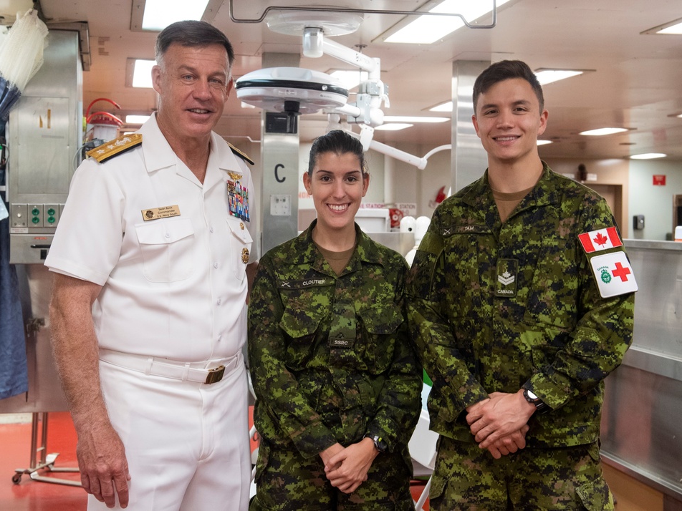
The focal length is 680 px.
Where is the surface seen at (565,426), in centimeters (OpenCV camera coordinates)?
(63, 48, 192)

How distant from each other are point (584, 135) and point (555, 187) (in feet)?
27.8

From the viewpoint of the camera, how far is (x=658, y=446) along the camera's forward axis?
312cm

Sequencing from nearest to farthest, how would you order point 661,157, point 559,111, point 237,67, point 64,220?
1. point 64,220
2. point 237,67
3. point 559,111
4. point 661,157

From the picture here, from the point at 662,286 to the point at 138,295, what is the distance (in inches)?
94.5

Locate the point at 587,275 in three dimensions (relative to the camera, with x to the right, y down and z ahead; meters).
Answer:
(0.69, 0.06, 1.92)

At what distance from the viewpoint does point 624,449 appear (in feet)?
10.9

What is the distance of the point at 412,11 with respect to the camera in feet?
12.3

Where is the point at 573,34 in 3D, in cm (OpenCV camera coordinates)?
(149, -141, 437)

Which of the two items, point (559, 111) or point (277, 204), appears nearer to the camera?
point (277, 204)

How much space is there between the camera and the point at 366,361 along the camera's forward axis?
2.14m

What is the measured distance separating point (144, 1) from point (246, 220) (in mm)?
2102

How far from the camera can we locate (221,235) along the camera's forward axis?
2.04 meters

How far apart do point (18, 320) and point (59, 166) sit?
0.94 m

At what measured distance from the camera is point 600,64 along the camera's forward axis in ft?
17.3

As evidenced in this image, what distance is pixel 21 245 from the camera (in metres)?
3.98

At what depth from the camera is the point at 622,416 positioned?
334 centimetres

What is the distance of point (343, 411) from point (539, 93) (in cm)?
114

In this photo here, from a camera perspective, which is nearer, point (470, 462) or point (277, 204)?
point (470, 462)

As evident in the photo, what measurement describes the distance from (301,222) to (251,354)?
3.78m

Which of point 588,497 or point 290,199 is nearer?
point 588,497

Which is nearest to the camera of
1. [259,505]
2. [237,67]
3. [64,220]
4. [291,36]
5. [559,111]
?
[64,220]

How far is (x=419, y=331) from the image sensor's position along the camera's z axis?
2094mm
